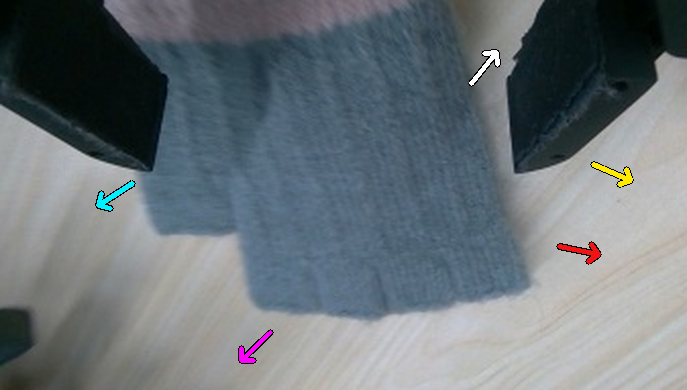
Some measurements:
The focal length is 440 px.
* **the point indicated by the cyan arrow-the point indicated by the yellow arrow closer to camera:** the point indicated by the yellow arrow
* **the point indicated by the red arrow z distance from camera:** 147 mm
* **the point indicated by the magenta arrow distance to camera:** 200 mm
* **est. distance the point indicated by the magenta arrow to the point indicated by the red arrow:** 151 mm
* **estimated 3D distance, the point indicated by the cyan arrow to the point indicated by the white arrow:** 154 mm
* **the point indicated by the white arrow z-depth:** 125 mm
